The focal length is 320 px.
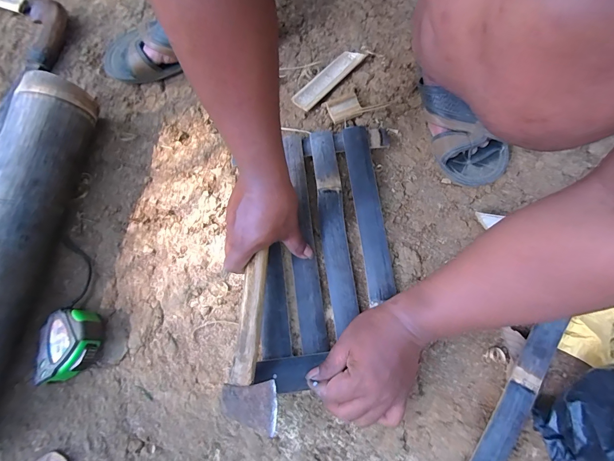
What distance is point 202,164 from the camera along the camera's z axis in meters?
0.499

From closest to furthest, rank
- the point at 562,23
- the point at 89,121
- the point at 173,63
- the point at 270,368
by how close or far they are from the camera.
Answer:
1. the point at 562,23
2. the point at 270,368
3. the point at 89,121
4. the point at 173,63

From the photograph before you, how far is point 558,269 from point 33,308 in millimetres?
568

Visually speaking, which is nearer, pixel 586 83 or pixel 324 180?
pixel 586 83

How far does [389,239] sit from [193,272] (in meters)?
0.275

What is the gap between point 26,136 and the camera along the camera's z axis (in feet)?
1.341

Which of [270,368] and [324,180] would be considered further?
[324,180]

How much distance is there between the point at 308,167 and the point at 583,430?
42.9 cm

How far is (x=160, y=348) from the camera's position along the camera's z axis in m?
0.407

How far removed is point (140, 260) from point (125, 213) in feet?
0.260

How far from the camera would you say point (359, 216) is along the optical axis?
1.454 feet

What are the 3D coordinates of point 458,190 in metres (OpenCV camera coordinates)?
(0.221, -0.059, 0.466)

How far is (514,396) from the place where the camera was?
36.4 cm

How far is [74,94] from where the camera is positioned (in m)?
0.450

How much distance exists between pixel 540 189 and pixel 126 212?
1.997 ft

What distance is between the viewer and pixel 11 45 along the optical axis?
22.92 inches

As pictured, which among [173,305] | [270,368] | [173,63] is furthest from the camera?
[173,63]

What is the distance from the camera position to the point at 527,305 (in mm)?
242

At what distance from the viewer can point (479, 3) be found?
166 mm

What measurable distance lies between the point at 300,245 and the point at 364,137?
7.79 inches

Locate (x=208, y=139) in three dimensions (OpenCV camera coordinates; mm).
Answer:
(-158, -147, 513)

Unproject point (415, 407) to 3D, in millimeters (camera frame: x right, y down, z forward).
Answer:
(129, 209, 378)

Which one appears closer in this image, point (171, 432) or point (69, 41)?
point (171, 432)
